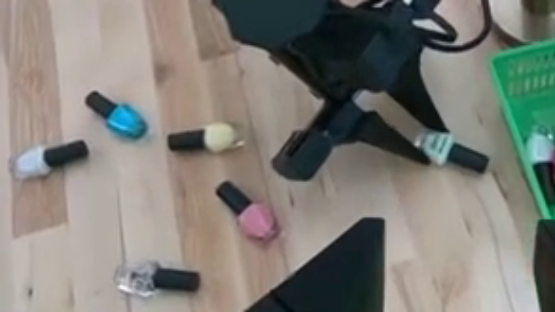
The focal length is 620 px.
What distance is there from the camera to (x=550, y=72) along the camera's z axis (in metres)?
0.467

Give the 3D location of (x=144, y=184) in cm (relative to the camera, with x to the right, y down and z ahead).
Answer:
(-10.7, 2.3, 54.9)

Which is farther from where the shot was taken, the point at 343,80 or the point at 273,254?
the point at 273,254

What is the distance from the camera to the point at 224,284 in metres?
0.494

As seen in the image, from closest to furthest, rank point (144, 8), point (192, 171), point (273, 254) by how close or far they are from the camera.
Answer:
point (273, 254), point (192, 171), point (144, 8)

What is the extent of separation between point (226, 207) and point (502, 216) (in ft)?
0.732

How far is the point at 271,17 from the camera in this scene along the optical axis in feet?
1.181

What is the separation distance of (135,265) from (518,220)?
0.301m

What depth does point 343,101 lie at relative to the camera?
450 millimetres

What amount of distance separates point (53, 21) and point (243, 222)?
0.998 ft

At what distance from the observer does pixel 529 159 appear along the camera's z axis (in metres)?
0.417

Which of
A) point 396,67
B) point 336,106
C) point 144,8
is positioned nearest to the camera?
point 396,67

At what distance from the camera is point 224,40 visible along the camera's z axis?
59.3cm

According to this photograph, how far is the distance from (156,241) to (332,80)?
0.659ft

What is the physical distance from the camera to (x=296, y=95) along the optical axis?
0.549 meters

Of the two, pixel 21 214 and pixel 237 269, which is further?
pixel 21 214

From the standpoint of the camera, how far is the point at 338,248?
9.1 cm

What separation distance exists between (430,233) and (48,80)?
0.385m

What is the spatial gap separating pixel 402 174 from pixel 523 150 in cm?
10.6

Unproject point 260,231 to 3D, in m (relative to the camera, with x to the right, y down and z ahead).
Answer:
(-0.011, 0.059, 0.494)

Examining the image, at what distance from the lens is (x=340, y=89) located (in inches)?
17.39

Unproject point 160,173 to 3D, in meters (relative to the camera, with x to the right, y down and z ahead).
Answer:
(-0.095, 0.014, 0.549)

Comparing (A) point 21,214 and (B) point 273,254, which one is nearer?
(B) point 273,254
